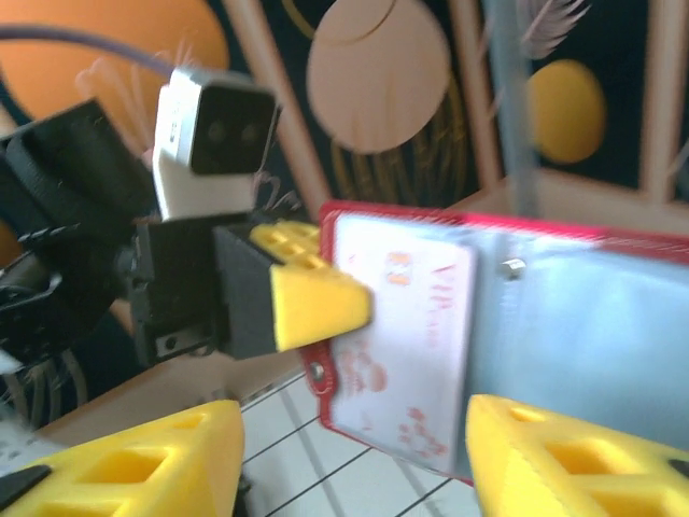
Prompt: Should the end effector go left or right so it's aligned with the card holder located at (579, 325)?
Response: Easy: right.

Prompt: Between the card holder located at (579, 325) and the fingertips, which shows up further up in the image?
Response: In the image, the card holder located at (579, 325) appears further up.

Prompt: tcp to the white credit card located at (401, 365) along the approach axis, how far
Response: 5.6 cm in the pointing direction.

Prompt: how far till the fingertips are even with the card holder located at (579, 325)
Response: 3.0 cm ahead.

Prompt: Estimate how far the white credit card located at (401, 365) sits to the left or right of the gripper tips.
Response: Around 1.9 cm right.

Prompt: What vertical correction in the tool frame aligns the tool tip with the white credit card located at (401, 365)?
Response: Move the gripper 3.2 cm down.

